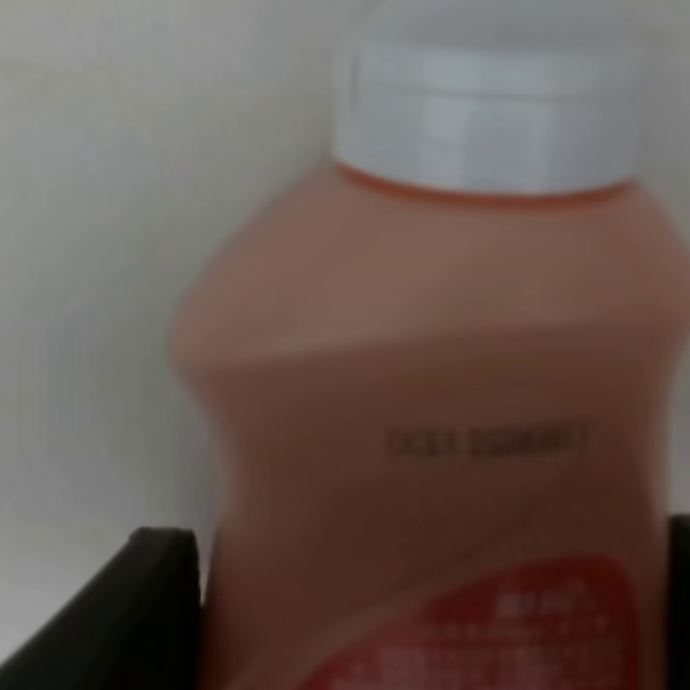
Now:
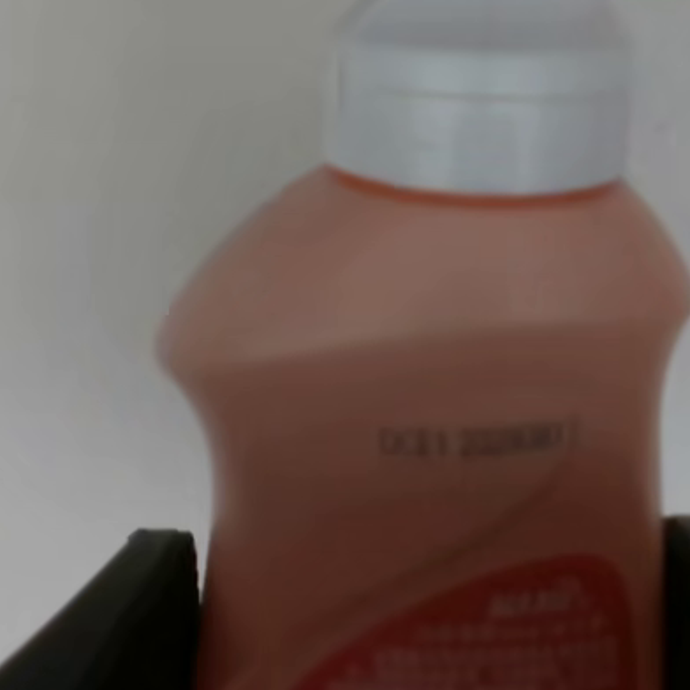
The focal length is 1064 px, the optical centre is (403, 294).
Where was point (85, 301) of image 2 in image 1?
[128, 7]
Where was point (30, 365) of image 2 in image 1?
[37, 109]
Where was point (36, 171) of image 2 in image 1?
out of view
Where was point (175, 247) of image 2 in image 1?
out of view
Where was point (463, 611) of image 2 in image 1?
moved
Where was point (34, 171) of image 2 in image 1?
out of view
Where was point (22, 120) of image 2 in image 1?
out of view
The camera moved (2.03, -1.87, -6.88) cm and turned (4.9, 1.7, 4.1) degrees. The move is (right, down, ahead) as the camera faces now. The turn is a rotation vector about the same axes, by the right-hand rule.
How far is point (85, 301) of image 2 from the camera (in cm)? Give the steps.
Same point in image 1: (128, 7)
Lens distortion: small
With the camera's turn undone = (128, 7) rotated by (-4.9, -1.7, -4.1) degrees = (83, 122)
Shift in y = 122 - 301 = -179 px
Pixels from centre = 122 - 294 = -172 px
Depth = (focal length × move down - pixels from centre × move ahead) / shift = (1064 × (-1.87) - (-172) × (-6.88)) / (-179) = (-1989.68 - 1183.36) / (-179) = -3173.04 / (-179) = 17.7 cm
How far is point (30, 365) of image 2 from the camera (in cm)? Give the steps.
Same point in image 1: (37, 109)
Lens distortion: small
With the camera's turn undone = (37, 109) rotated by (-4.9, -1.7, -4.1) degrees = (-4, 228)
Shift in y = 228 - 365 = -137 px
Pixels from centre = 228 - 294 = -66 px
Depth = (focal length × move down - pixels from centre × move ahead) / shift = (1064 × (-1.87) - (-66) × (-6.88)) / (-137) = (-1989.68 - 454.08) / (-137) = -2443.76 / (-137) = 17.8 cm
